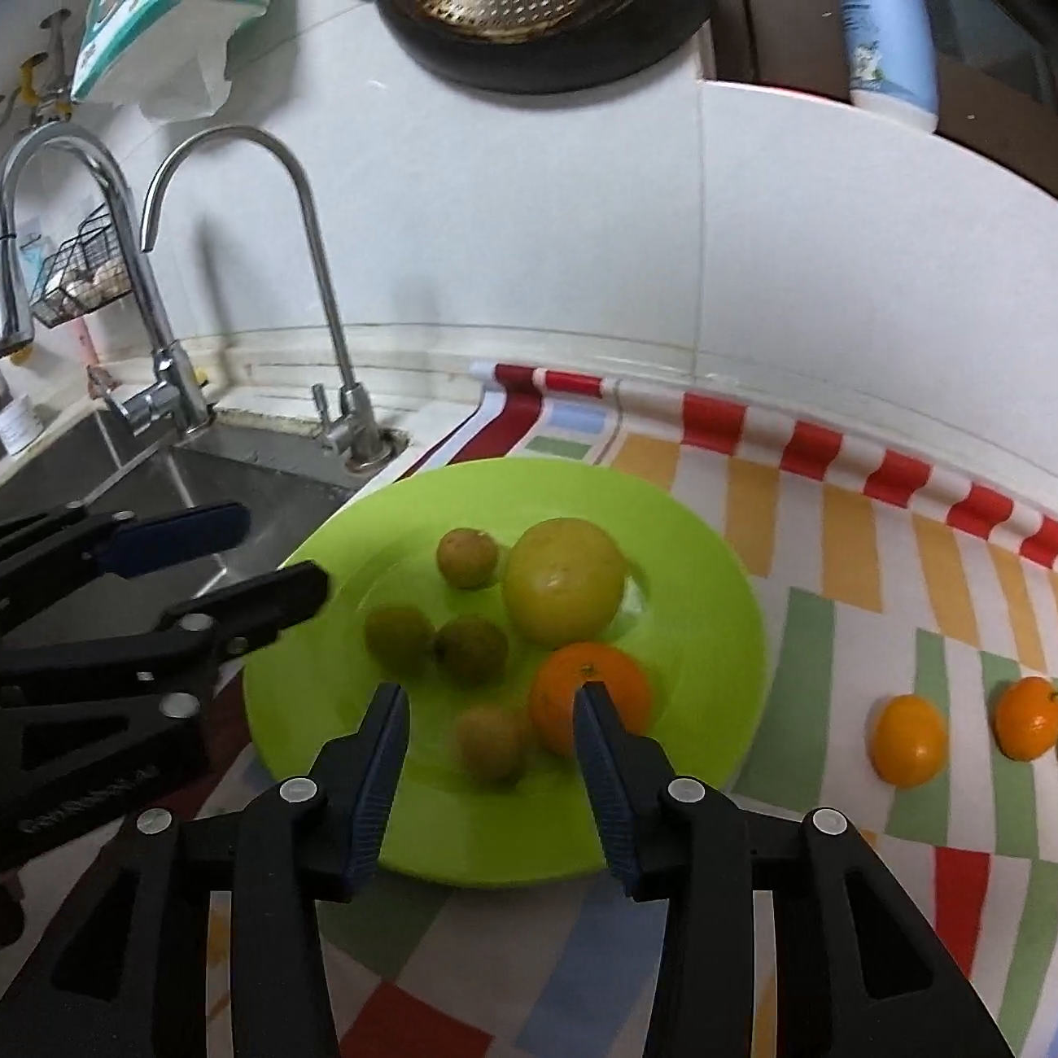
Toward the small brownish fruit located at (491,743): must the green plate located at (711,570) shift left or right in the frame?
left
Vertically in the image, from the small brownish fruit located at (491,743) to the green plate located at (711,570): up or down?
up
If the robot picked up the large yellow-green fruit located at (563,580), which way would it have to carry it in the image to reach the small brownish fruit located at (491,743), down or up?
down
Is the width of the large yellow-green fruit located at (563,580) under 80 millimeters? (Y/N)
Y
